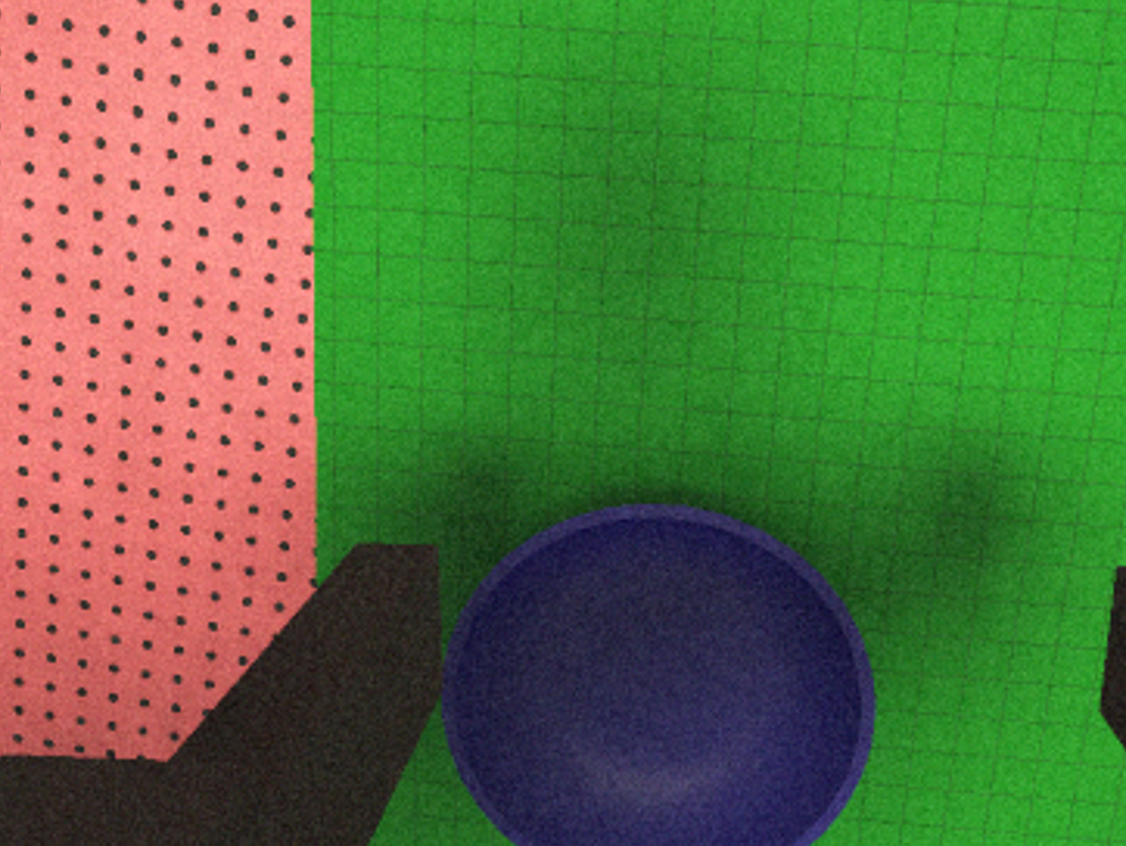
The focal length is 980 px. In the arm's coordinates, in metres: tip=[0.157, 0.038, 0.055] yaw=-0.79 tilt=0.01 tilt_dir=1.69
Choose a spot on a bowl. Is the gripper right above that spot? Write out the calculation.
Bowl: at (657, 701)
Spot straight below the gripper: (746, 426)
Error right in the picture ≈ -0.019 m
Error up in the picture ≈ -0.068 m
Picture right, in the arm's axes = (cos(yaw), sin(yaw)) = (cos(-0.79), sin(-0.79)) = (0.704, -0.710)
Picture up, in the arm's axes = (-sin(yaw), cos(yaw)) = (0.710, 0.704)
Move = error right × picture right + error up × picture up = -0.019 × (0.704, -0.710) + (-0.068) × (0.710, 0.704) = (-0.062, -0.034) m
New position = tip + move = (0.157, 0.038) + (-0.062, -0.034) = (0.095, 0.004) m
Distance to move = √((-0.062)² + (-0.034)²) = 0.071 m
Lined up (within 0.02 m)? 0.071 ≥ 0.02, so no
